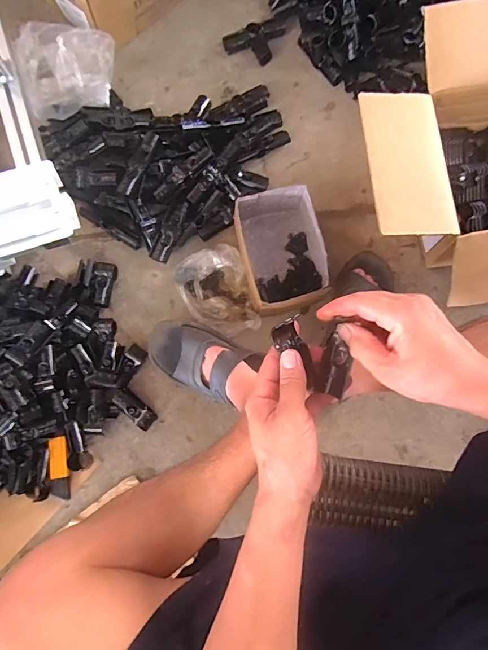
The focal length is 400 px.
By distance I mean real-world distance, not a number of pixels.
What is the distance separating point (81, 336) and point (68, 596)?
0.431m

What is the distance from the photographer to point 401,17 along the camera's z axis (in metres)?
0.827

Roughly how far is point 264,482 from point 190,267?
1.581ft

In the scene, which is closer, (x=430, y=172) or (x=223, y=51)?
(x=430, y=172)

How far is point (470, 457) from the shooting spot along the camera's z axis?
50.8cm

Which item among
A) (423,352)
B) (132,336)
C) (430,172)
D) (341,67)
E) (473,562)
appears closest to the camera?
(423,352)

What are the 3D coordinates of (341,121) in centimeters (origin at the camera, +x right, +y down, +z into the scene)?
(20.5, -42.9, 84.9)

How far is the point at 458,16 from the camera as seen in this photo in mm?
687

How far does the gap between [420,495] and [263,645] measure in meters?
0.298

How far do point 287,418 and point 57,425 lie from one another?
0.502m

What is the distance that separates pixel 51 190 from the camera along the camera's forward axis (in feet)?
1.963

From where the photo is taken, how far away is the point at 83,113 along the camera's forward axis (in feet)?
2.664

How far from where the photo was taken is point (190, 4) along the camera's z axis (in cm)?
92.2

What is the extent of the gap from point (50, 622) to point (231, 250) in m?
0.581

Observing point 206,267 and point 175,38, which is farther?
point 175,38

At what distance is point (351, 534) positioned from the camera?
19.67 inches

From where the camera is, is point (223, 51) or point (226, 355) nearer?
point (226, 355)

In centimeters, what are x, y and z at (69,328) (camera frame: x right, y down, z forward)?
(-30.5, 0.6, 70.6)

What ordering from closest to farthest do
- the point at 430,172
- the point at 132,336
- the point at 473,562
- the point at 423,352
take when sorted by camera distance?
1. the point at 423,352
2. the point at 473,562
3. the point at 430,172
4. the point at 132,336

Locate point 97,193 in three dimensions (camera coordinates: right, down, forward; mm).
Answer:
(-287, -258, 790)

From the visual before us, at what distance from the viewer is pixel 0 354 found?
0.657 meters

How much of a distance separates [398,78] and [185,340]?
69.8 centimetres

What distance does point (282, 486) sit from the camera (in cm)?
34.1
